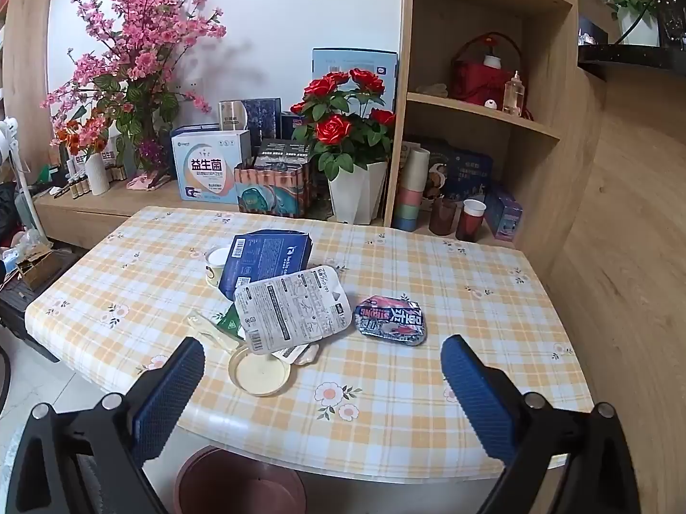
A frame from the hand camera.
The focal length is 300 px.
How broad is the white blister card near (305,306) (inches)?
4.2 in

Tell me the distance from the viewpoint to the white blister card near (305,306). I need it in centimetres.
44.4 cm

